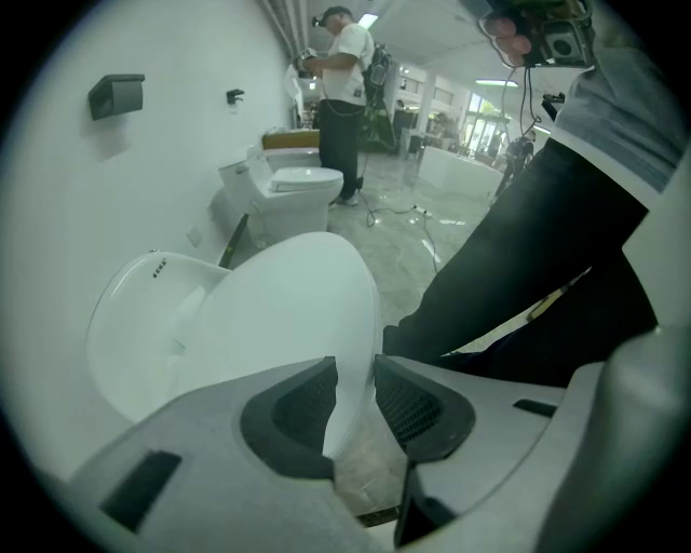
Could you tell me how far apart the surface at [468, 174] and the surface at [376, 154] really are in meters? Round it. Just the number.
2.2
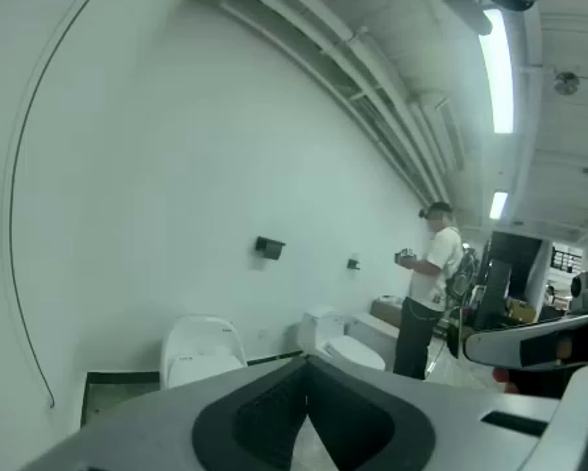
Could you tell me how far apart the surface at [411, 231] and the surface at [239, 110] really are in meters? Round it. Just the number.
3.1
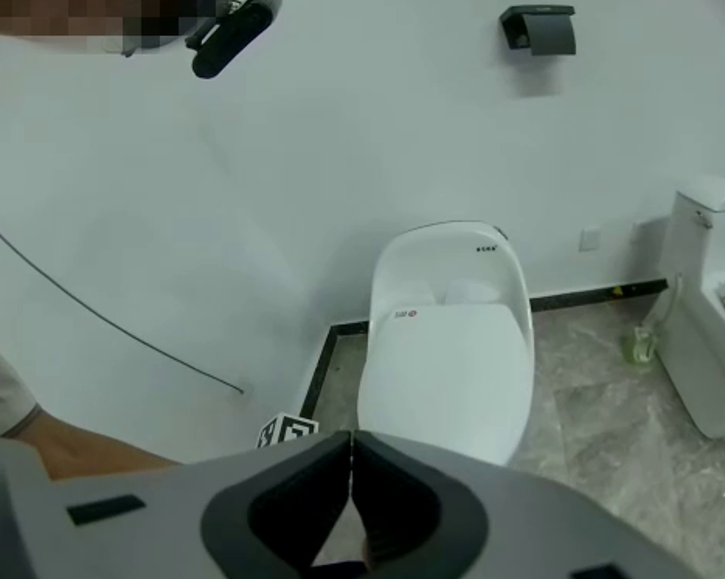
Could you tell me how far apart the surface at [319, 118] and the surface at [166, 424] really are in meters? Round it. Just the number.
1.0
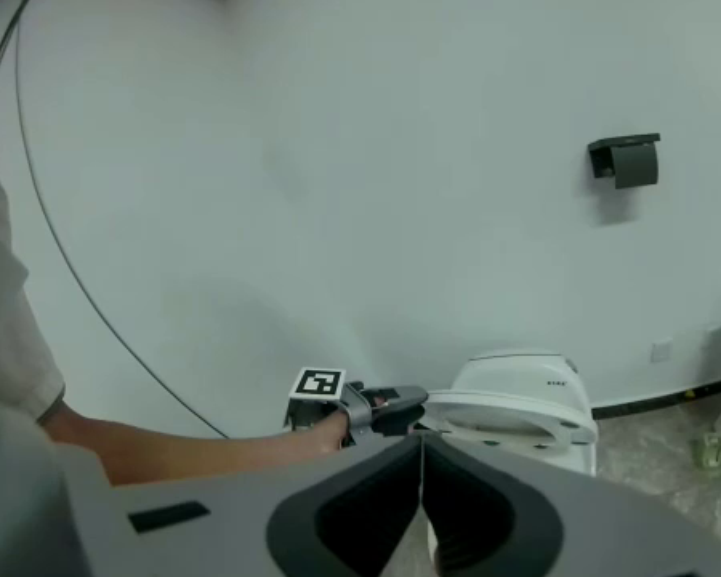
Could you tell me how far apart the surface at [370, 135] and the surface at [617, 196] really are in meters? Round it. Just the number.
0.8
